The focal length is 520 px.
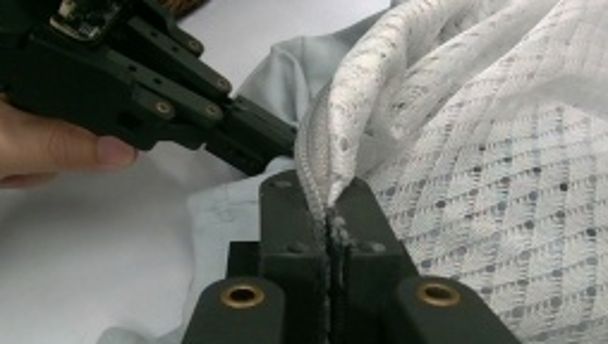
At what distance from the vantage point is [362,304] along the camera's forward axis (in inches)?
3.11

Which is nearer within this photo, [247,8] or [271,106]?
[271,106]

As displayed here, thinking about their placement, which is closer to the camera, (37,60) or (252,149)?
(37,60)

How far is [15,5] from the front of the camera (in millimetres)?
167

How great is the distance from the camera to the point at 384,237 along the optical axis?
8.3 cm

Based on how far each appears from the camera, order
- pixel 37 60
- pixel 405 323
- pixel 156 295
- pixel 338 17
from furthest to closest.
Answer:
pixel 338 17
pixel 156 295
pixel 37 60
pixel 405 323

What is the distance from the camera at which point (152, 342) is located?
217 mm

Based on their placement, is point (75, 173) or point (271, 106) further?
point (75, 173)

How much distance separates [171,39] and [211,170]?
7.3 centimetres

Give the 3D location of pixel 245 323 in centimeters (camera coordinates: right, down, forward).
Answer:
(-0.7, 1.9, 6.5)

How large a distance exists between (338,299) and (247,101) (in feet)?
0.491

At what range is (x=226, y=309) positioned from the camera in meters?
0.068

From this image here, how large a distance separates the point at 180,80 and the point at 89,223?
4.05 inches

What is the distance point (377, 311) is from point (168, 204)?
19.9 cm

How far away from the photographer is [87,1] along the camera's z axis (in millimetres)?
171

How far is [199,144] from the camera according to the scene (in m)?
0.207

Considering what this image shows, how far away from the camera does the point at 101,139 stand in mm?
202

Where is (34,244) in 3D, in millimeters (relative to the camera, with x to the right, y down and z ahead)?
(-143, 39, 266)

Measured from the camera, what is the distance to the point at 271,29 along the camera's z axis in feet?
1.034

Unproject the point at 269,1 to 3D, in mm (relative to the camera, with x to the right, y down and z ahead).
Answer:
(-22, -107, 331)

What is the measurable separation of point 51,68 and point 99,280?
0.115 meters

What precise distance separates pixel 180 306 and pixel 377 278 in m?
0.169

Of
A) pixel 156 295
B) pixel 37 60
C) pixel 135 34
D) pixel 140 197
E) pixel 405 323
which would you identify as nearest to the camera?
pixel 405 323
